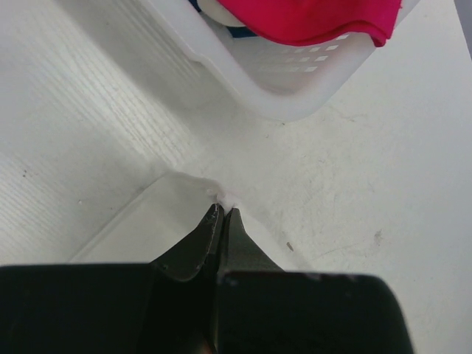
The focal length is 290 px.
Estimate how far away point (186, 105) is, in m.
0.234
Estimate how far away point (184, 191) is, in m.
0.242
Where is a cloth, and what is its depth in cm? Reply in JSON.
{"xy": [292, 22], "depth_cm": 16.7}
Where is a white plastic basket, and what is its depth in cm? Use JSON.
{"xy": [281, 81], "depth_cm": 17.5}
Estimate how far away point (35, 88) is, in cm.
19.1
